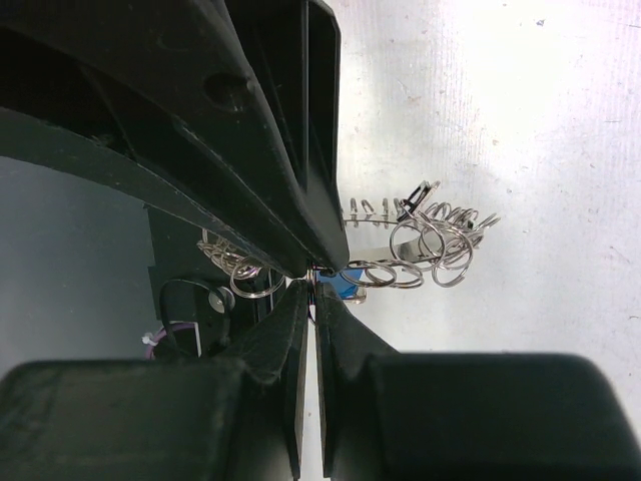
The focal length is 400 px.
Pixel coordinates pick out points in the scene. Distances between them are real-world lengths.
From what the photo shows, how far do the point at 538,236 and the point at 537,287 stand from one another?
4.6cm

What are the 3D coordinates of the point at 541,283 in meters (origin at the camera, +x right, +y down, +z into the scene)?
(0.198, 0.039, 0.348)

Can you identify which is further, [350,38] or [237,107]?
[350,38]

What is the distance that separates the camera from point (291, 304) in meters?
0.116

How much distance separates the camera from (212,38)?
59 mm

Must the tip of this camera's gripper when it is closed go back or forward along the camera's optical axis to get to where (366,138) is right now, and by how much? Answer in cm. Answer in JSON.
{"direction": "forward", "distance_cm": 20.7}

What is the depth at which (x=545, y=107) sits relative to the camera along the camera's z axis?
0.317m

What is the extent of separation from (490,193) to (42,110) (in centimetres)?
33.7

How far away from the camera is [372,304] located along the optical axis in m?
0.391

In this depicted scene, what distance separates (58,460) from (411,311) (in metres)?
0.374

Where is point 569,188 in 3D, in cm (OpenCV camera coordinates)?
(20.9, -4.2, 32.5)

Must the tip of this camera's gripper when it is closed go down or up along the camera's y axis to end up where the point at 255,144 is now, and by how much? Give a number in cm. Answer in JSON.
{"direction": "up", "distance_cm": 3.9}

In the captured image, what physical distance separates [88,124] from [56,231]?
1.558ft

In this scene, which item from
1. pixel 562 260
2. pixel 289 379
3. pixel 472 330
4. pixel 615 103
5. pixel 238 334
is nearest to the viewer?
pixel 289 379

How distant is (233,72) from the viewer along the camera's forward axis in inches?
2.62

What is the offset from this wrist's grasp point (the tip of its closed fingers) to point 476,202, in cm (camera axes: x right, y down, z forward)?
(14.2, -5.1, 19.6)

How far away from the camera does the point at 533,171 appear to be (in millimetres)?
329

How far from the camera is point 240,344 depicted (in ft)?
0.283

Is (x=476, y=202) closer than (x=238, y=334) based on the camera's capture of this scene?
Yes

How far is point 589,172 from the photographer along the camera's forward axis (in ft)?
1.047

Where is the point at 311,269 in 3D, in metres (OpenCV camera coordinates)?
(-0.002, 0.011, 0.141)

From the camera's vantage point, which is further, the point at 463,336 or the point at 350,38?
the point at 463,336

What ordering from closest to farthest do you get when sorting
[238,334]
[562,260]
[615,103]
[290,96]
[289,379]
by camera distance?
1. [289,379]
2. [290,96]
3. [615,103]
4. [562,260]
5. [238,334]

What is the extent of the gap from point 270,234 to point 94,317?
1.508 feet

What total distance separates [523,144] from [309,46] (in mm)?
273

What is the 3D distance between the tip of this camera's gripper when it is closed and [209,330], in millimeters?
313

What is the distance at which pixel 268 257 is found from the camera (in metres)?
0.122
